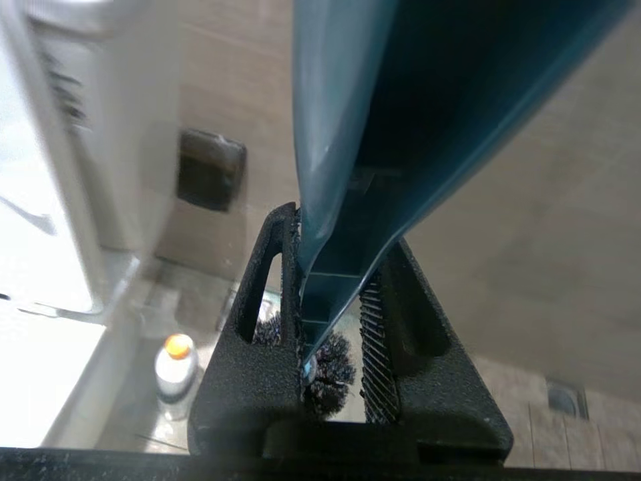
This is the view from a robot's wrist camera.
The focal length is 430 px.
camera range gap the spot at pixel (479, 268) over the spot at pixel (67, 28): 523 millimeters
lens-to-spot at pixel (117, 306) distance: 457 millimeters
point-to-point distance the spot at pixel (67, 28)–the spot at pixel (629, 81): 555 millimeters
